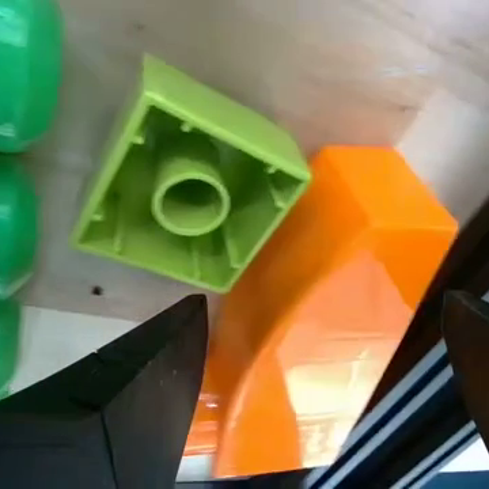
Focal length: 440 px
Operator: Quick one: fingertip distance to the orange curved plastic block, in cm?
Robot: Approx. 1.8 cm
